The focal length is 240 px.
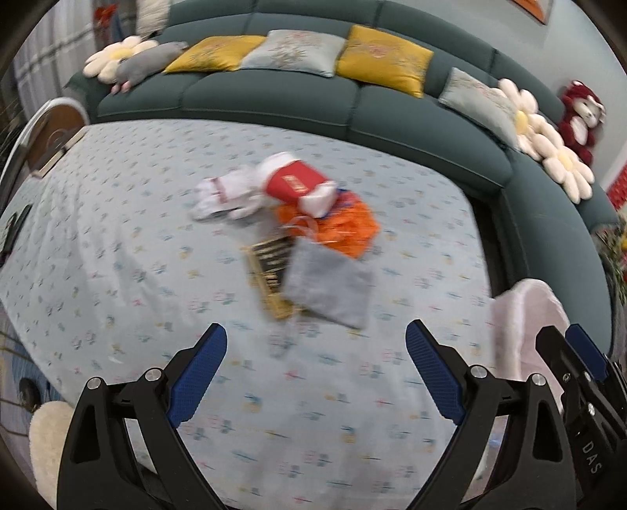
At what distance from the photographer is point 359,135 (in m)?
0.76

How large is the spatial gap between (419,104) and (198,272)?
964mm

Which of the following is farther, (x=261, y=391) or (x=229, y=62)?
(x=229, y=62)

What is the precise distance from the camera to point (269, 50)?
0.75 metres

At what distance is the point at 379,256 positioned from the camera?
30.2 cm

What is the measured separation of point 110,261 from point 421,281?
1.377ft

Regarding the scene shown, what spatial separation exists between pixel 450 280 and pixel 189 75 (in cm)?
124.1

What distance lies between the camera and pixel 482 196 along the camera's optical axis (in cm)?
83.0

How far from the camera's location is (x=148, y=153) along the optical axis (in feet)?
1.23

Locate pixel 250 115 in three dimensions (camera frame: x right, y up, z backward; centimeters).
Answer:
(-23.2, 50.9, -75.8)

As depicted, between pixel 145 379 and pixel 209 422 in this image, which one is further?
pixel 209 422

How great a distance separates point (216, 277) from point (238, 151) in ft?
0.82

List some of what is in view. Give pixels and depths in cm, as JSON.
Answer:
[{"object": "red-and-white packet", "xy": [298, 184], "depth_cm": 27.3}, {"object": "flowered cloth", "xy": [118, 275], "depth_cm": 23.5}, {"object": "orange wrapper", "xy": [341, 230], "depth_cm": 26.5}, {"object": "grey pouch", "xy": [327, 286], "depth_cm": 25.3}, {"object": "black-and-gold packet", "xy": [270, 267], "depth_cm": 26.2}, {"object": "crumpled white wrapper", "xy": [223, 198], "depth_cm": 29.2}]

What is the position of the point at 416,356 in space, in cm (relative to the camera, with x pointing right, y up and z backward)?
(4.7, -4.7, -9.8)

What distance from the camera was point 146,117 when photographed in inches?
30.21

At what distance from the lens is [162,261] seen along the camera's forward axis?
258mm

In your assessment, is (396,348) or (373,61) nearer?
(396,348)

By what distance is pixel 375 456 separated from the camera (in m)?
0.17
